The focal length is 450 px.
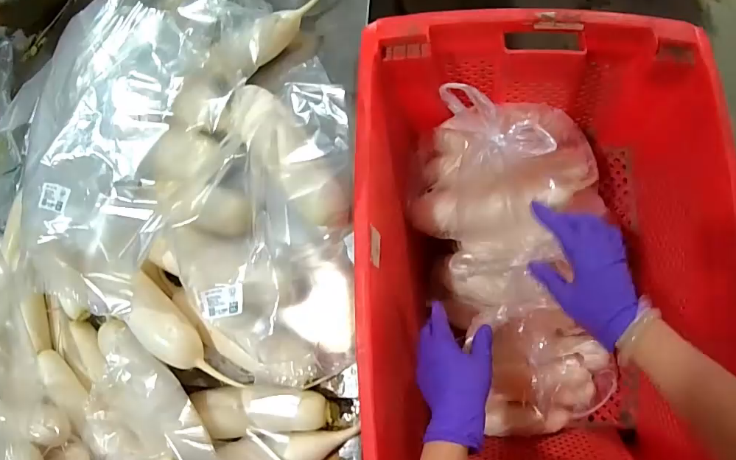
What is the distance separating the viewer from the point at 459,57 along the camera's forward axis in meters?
0.57

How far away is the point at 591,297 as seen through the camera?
41.6cm

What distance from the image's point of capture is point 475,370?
0.46 metres

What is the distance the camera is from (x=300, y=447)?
0.44 meters

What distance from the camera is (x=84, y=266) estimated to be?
520mm

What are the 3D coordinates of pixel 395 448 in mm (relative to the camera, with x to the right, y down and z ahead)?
(27, 252, 482)

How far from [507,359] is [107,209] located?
1.837 feet

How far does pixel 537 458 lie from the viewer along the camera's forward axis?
0.56 m

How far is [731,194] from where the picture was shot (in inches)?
15.17

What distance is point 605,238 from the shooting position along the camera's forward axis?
0.43m

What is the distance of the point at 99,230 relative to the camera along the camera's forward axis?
48.7 centimetres

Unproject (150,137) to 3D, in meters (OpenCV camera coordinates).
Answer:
(-0.255, -0.116, 0.482)

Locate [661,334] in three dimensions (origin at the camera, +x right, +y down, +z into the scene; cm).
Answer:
(27.5, 9.0, 35.3)

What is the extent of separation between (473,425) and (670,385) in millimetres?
201
